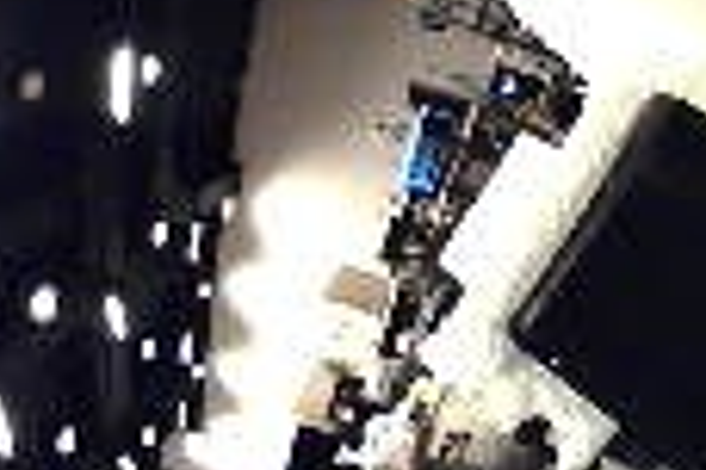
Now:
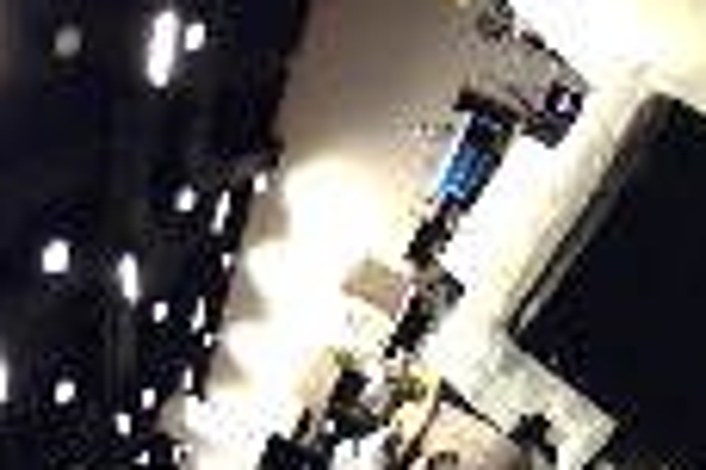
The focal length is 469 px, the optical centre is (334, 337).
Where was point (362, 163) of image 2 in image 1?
[324, 173]
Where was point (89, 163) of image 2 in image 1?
[64, 205]
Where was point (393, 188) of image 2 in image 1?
[359, 193]
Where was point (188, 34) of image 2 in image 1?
[144, 67]
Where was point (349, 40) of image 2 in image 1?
[297, 56]
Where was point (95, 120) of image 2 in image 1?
[65, 159]
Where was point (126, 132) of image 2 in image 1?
[96, 169]
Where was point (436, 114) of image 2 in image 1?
[391, 112]
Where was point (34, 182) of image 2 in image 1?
[14, 227]
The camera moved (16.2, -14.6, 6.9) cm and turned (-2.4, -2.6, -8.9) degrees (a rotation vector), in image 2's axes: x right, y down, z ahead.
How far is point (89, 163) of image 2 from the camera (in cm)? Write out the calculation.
Match in image 1: (64, 205)
Lens distortion: too large to triangulate
Depth: about 383.7 cm
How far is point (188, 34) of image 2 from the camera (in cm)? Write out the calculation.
Match in image 1: (144, 67)
Lens distortion: too large to triangulate
Depth: about 397.7 cm
